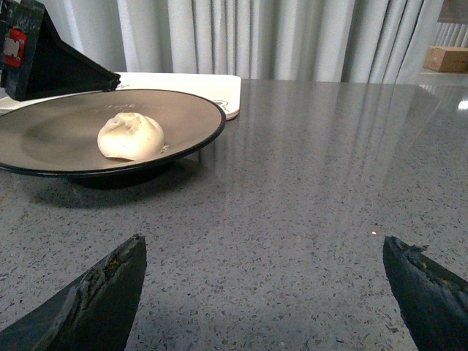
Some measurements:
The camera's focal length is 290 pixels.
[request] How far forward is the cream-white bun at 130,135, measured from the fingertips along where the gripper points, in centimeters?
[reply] 15.7 centimeters.
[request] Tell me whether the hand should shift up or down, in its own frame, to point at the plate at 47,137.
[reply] Down.
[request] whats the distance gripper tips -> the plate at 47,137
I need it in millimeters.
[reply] 286 millimeters.
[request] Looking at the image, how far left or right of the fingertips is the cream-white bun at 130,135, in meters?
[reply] Left 0.097 meters.
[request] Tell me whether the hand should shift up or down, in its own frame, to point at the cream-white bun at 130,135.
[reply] Down.
